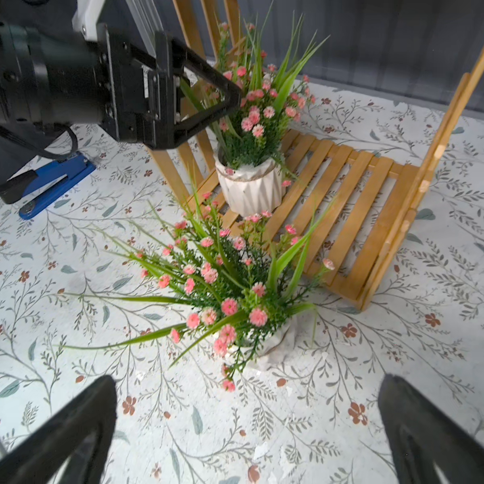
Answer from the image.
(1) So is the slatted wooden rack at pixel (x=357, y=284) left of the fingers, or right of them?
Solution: right
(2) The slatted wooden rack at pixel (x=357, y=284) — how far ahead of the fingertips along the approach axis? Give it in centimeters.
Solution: approximately 20.3 centimeters
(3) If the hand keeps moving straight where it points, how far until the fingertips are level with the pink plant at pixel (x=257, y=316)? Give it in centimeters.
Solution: approximately 6.1 centimeters
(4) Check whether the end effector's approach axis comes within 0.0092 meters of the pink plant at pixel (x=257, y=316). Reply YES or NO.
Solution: NO
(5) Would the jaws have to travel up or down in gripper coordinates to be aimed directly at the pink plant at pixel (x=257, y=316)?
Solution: down
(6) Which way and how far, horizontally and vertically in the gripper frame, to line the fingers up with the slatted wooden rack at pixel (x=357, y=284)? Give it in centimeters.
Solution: right: 11.9 centimeters, then down: 10.0 centimeters
